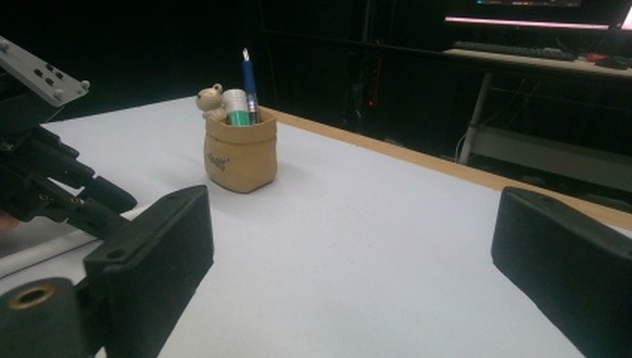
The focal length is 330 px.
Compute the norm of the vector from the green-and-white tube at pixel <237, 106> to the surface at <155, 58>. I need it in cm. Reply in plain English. The real-world distance between the green-and-white tube at pixel <237, 106> and the surface at <155, 58> is approximately 106 centimetres.
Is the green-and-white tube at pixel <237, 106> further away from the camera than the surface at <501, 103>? No.
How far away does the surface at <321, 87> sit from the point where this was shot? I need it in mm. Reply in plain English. The camera is separated from the surface at <321, 87> by 1628 millimetres.
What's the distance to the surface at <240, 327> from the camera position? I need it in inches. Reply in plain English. The distance between the lens and the surface at <240, 327> is 8 inches.
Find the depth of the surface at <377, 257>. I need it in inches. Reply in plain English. Looking through the camera, the surface at <377, 257> is about 11 inches away.
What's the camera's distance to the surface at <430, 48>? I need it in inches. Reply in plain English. The z-distance from the camera to the surface at <430, 48> is 74 inches.
